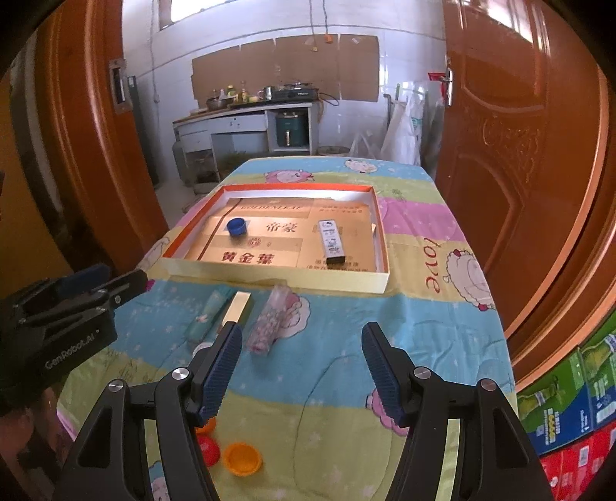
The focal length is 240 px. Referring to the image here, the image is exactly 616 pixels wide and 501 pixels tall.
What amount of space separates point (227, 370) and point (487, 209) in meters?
0.808

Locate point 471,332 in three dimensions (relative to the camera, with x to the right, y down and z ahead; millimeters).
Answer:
(192, 79, 214)

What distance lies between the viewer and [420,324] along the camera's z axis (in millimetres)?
232

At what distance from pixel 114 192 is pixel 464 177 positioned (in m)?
1.027

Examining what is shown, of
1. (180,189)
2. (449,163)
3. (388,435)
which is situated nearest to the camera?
(388,435)

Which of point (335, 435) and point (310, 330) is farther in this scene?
point (310, 330)

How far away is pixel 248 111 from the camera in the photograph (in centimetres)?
145.3

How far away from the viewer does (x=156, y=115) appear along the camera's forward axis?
1978 millimetres

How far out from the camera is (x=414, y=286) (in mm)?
272

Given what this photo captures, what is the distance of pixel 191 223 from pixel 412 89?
217.5 cm

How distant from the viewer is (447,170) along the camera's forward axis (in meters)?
0.857

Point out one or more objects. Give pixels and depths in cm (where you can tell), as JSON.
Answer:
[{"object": "blue cap", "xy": [236, 227], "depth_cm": 35.5}, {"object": "green tube", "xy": [206, 314], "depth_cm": 24.8}, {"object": "shallow cardboard tray", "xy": [269, 275], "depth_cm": 27.5}, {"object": "cream box", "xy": [236, 312], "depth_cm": 24.3}, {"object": "red cap", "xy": [208, 447], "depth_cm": 14.2}, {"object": "clear packet", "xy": [269, 320]}]

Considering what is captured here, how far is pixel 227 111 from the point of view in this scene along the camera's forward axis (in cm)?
145.9

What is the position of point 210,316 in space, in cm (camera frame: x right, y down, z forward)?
(-10.4, 5.9, 24.8)

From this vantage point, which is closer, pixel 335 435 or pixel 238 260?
pixel 335 435

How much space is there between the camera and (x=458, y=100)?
625 mm

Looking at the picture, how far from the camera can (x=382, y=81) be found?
1522 millimetres

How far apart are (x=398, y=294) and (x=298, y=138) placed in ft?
5.700
